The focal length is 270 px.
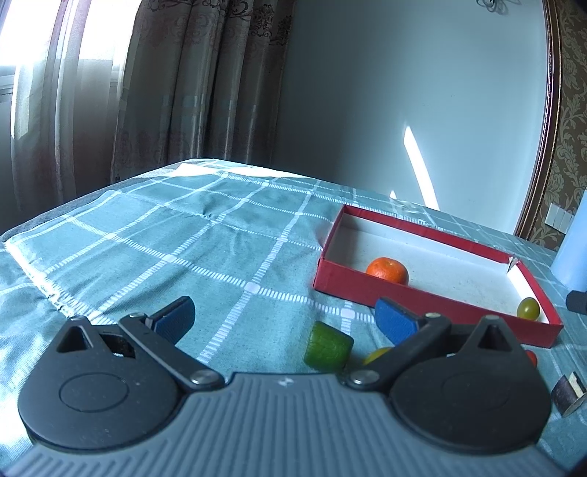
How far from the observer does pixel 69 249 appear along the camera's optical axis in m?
0.227

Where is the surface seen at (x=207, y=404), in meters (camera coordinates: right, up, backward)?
(-0.017, -0.038, -0.050)

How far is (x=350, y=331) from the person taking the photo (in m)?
0.212

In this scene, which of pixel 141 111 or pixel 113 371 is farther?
pixel 141 111

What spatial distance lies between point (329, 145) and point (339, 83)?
1.003 ft

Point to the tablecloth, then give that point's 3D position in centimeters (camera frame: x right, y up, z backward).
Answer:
(219, 239), at (-7.6, -0.7, -31.5)

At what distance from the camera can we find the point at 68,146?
0.525m

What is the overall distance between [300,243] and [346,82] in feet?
3.474

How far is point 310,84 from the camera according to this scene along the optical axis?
1.166m

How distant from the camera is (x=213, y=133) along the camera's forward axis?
38.40 inches

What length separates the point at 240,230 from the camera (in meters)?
0.340

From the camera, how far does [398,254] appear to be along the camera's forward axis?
1.140 ft

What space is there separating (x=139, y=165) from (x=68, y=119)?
0.336 m

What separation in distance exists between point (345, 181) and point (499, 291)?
3.299 feet

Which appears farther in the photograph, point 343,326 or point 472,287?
point 472,287

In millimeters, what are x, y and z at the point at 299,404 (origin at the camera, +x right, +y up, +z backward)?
(3, -38, -52)

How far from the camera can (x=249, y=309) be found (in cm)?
21.7

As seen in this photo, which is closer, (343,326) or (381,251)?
(343,326)
